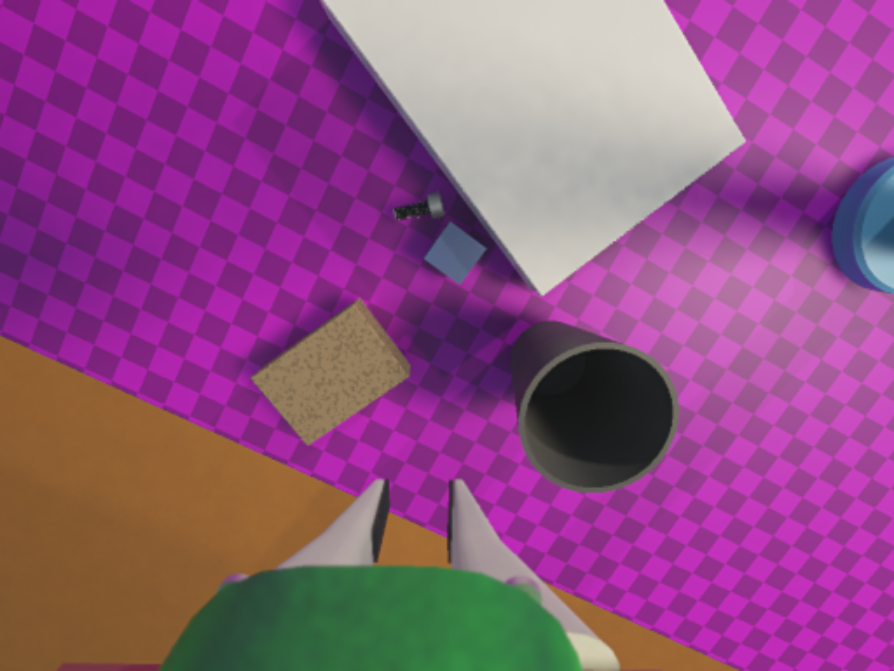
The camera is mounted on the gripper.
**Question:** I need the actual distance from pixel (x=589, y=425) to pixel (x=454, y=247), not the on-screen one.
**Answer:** 136 mm

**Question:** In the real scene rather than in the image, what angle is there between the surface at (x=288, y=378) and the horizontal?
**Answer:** 0 degrees

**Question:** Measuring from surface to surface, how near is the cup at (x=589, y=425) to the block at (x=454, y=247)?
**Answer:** 55 mm

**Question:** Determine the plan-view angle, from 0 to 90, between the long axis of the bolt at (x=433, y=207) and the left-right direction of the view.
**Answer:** 13 degrees

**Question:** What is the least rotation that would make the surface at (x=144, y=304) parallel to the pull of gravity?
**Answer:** 90 degrees

